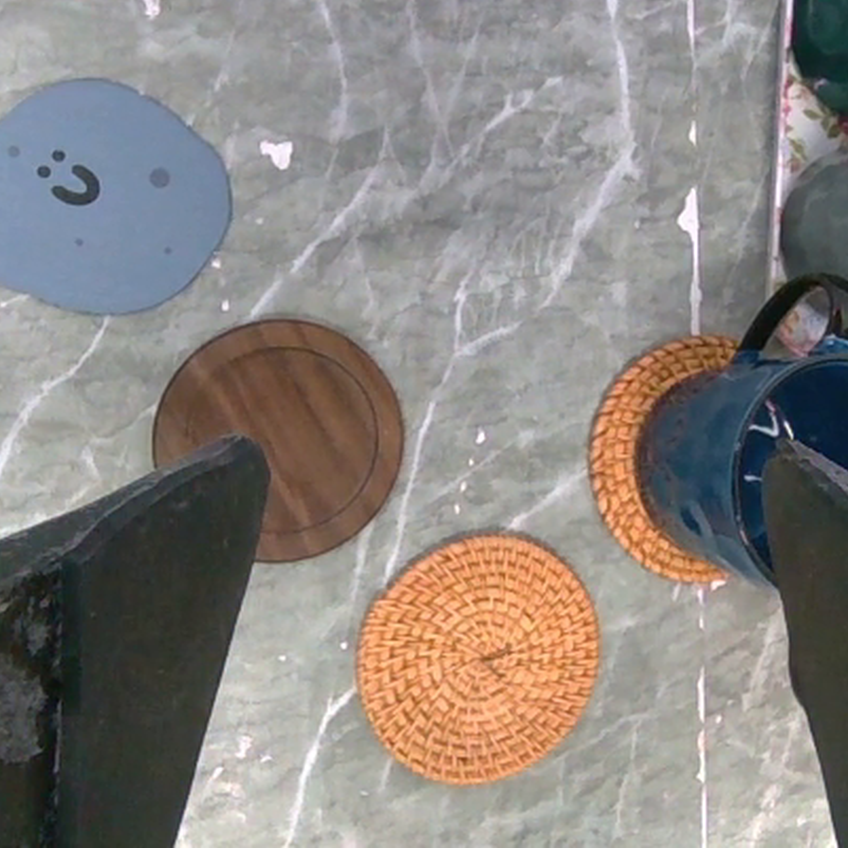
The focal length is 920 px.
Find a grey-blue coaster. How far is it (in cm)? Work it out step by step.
Location: (89, 193)
Edges: (34, 295), (151, 99)
Size in the image = √((151 - 34)² + (295 - 99)²) = 228 px
Real size ≈ 8.2 cm
Depth = focal length · real size / size in the image = 920 · 8.2 / 228 = 33.1 cm
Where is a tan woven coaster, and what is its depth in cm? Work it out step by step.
Location: (476, 656)
Edges: (390, 748), (569, 569)
Size in the image = √((569 - 390)² + (748 - 569)²) = 253 px
Real size ≈ 9.8 cm
Depth = focal length · real size / size in the image = 920 · 9.8 / 253 = 35.6 cm
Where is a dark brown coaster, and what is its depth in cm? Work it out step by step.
Location: (282, 383)
Edges: (198, 351), (375, 514)
Size in the image = √((375 - 198)² + (514 - 351)²) = 241 px
Real size ≈ 8.9 cm
Depth = focal length · real size / size in the image = 920 · 8.9 / 241 = 34.0 cm
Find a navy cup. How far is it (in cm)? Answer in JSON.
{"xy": [825, 402], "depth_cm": 36.2}
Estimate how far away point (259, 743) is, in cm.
33.8
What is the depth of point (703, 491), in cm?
33.1
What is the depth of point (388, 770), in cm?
35.4
